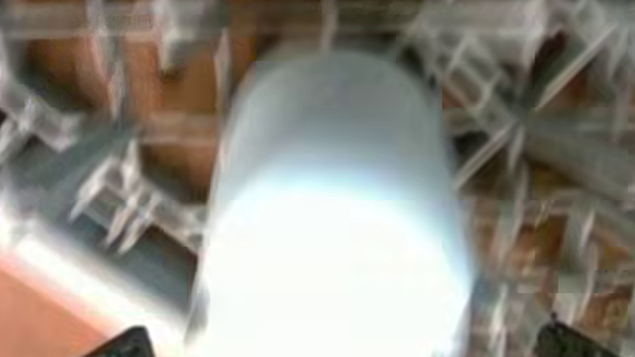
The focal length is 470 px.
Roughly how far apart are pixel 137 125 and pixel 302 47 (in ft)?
0.228

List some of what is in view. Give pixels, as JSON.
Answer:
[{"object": "blurred cup", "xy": [335, 241]}]

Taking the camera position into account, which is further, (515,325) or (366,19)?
(515,325)

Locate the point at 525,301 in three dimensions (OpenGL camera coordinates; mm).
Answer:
(100, -59, -217)

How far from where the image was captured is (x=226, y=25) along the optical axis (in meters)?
0.175

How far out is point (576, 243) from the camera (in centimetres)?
20.8

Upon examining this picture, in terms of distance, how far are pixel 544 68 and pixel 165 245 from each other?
17.1 cm

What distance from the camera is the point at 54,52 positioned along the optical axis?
0.178 m

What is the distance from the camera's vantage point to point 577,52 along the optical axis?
17.8 cm

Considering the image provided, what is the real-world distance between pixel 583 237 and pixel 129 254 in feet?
0.647

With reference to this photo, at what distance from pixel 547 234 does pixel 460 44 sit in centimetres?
9.8

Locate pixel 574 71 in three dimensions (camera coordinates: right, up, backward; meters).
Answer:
(0.102, 0.042, -0.180)

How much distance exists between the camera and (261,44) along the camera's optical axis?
178 mm

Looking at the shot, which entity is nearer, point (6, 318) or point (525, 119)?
point (525, 119)

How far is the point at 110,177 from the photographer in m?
0.187

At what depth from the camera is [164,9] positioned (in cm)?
17.2

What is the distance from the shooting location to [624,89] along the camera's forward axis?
184 millimetres
